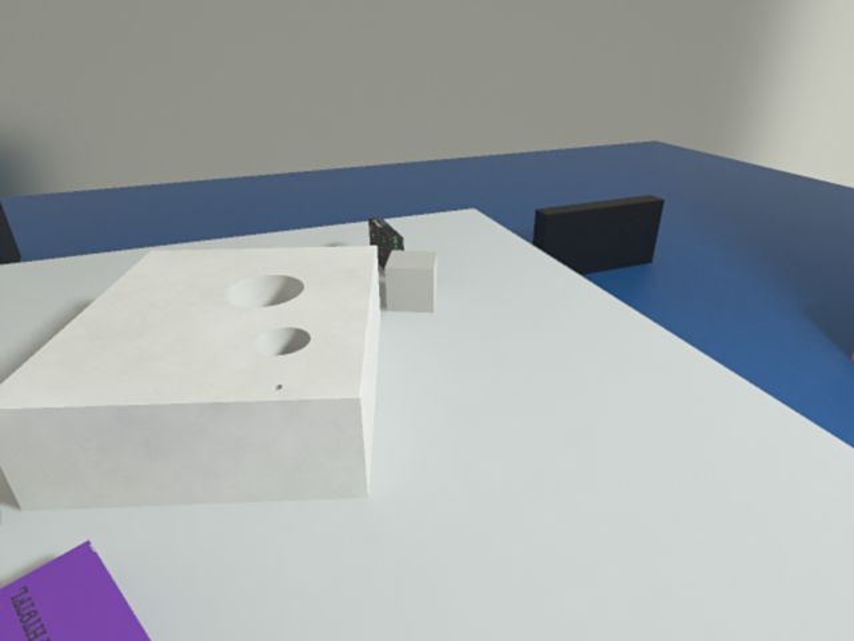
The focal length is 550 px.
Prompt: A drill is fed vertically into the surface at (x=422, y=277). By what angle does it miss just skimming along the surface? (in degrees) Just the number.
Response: 0

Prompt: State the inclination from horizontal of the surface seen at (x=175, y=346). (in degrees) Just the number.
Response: 0

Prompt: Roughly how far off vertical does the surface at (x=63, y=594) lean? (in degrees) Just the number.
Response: 90

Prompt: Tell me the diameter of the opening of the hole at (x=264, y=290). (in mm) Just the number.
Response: 49

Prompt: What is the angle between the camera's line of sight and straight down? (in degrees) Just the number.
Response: 62

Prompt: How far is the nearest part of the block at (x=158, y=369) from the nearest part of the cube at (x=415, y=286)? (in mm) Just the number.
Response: 12

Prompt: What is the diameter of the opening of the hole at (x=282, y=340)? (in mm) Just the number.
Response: 29

